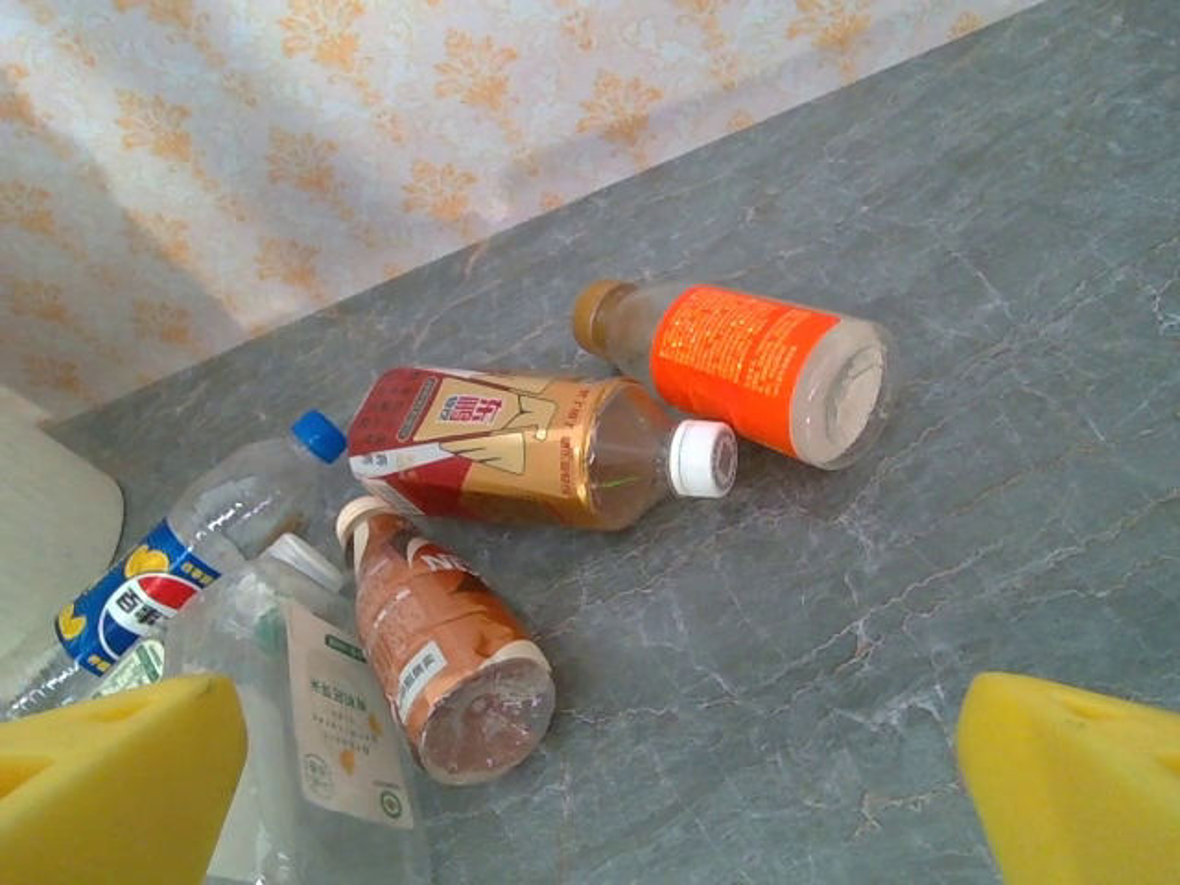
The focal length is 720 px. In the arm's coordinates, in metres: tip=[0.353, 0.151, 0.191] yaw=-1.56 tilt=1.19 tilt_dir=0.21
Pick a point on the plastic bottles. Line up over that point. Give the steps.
Plastic bottles: pixel (555, 463)
Going straight down, the gripper lands at: (859, 882)
Offset right in the picture ≈ -0.075 m
Offset up in the picture ≈ 0.142 m
Picture right, in the arm's axes = (cos(yaw), sin(yaw)) = (cos(-1.56), sin(-1.56)) = (0.011, -1.000)
Picture up, in the arm's axes = (-sin(yaw), cos(yaw)) = (1.000, 0.011)
Move = offset right × picture right + offset up × picture up = -0.075 × (0.011, -1.000) + 0.142 × (1.000, 0.011) = (0.141, 0.077) m
Target = tip + move = (0.353, 0.151) + (0.141, 0.077) = (0.494, 0.228) m
Length of the move = √(0.141² + 0.077²) = 0.161 m
Lined up before moving (within 0.02 m)? 0.161 ≥ 0.02, so no
